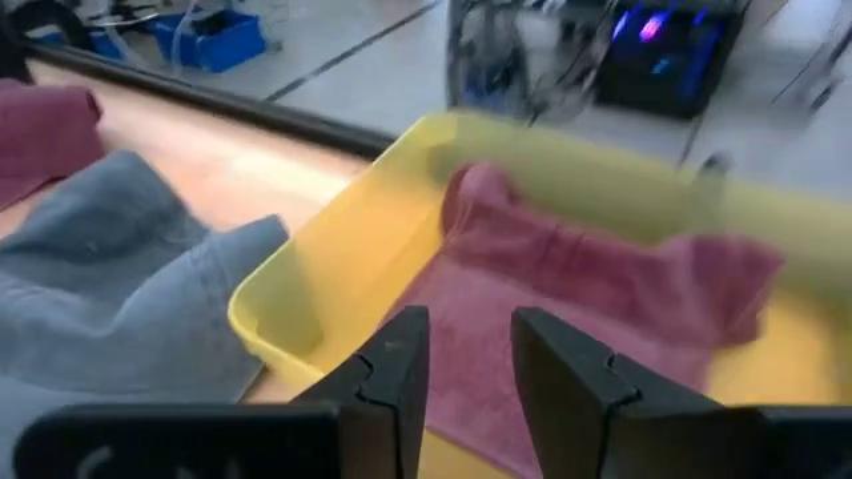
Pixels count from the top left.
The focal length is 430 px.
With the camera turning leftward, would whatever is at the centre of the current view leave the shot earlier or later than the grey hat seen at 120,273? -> earlier
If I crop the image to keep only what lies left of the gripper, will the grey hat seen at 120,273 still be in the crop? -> yes
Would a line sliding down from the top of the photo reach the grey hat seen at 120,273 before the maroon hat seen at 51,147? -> no
